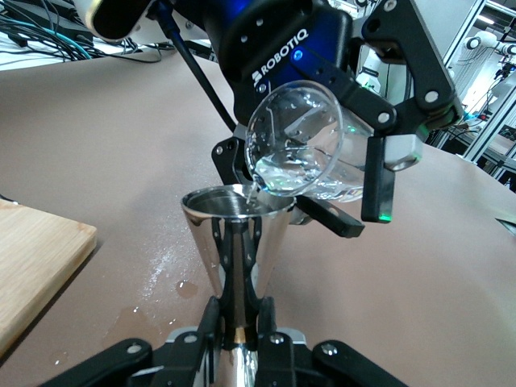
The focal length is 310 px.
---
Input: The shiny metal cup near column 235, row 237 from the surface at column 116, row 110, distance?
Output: 45.8 centimeters
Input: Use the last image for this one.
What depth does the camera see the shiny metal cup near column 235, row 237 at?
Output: 11.2 centimeters
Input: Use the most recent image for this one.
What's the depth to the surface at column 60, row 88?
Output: 48.7 centimeters
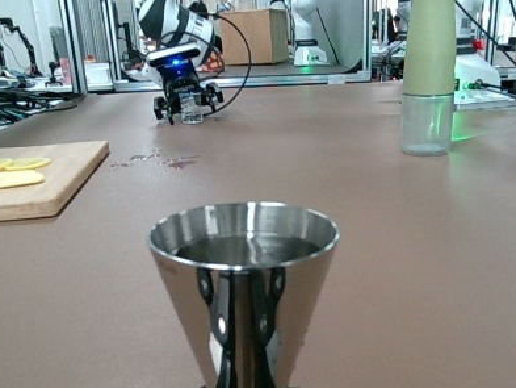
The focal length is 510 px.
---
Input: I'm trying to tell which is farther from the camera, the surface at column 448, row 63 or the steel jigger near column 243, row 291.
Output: The surface at column 448, row 63
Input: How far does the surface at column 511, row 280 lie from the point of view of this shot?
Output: 33.9 centimeters
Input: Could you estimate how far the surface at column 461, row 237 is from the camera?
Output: 41.8 centimeters
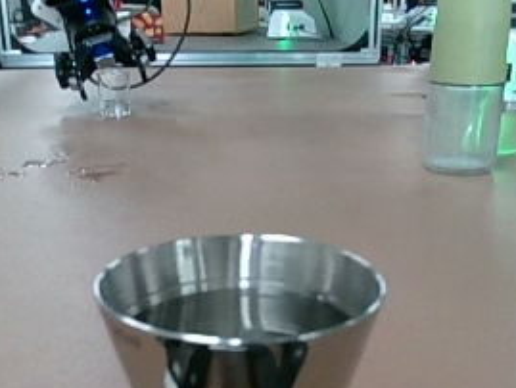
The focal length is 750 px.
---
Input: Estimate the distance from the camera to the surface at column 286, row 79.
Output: 159.3 centimeters
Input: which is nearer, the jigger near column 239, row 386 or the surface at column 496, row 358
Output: The jigger near column 239, row 386
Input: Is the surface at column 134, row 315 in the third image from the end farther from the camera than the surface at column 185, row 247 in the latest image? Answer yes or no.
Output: Yes
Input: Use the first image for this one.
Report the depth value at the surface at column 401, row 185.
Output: 64.8 centimeters
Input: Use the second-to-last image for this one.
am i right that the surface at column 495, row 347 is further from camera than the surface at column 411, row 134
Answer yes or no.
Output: No
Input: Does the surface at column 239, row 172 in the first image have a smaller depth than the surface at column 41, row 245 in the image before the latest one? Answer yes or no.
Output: Yes
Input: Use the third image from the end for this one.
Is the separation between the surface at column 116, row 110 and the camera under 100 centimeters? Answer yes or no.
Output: Yes
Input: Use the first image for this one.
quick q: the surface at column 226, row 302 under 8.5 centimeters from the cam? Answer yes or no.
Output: No
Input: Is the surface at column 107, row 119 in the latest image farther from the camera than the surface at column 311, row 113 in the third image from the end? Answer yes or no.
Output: Yes
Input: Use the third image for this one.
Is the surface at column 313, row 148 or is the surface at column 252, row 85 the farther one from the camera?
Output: The surface at column 252, row 85
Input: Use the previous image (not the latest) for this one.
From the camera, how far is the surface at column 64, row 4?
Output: 172.7 centimeters
